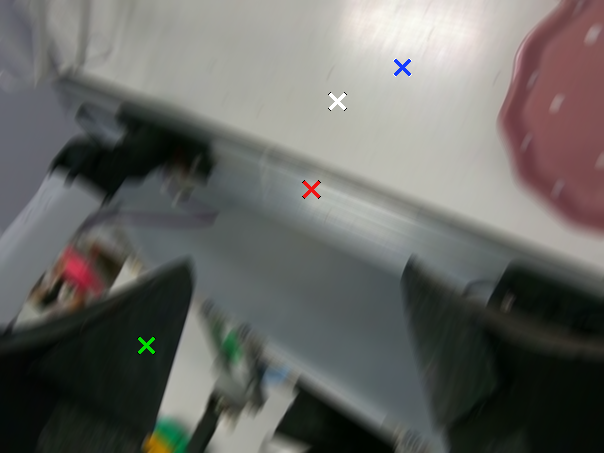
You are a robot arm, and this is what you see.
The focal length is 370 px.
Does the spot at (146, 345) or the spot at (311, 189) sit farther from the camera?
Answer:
The spot at (311, 189)
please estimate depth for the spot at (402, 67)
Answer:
~308 mm
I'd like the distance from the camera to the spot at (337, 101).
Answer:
~365 mm
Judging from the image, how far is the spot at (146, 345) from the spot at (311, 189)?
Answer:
~359 mm
